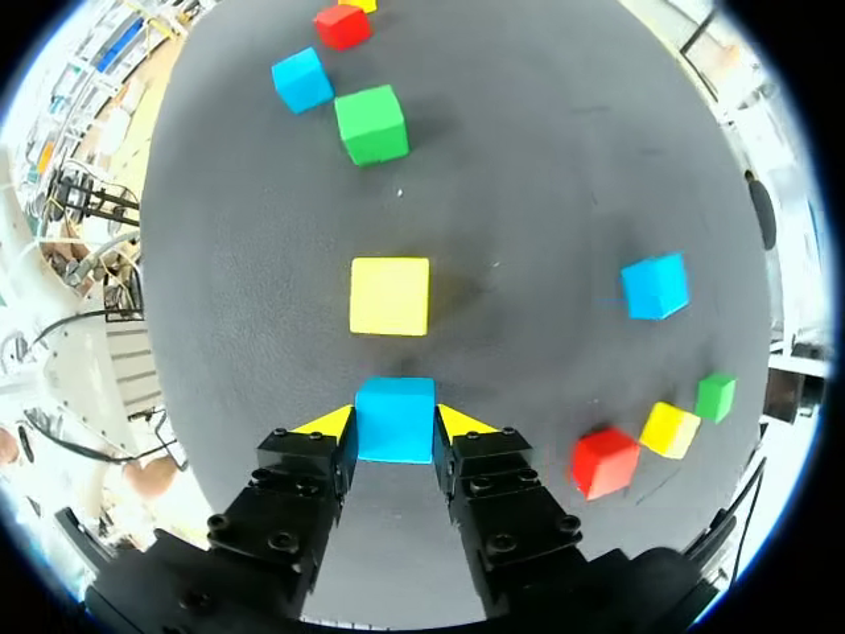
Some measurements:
Question: Using only one horizontal arrow key, which one, left or right, walks a crosshair from the red cube seen at (x=605, y=456) onto the blue cube seen at (x=300, y=79)?
Answer: left

Question: Of the red cube seen at (x=605, y=456) or the blue cube seen at (x=300, y=79), which one would someone be wrong to call the one on the left in this photo?
Answer: the red cube

Question: If this picture were rotated 90 degrees clockwise, which of the blue cube seen at (x=300, y=79) or the yellow cube seen at (x=388, y=297) would be further left?
Answer: the yellow cube

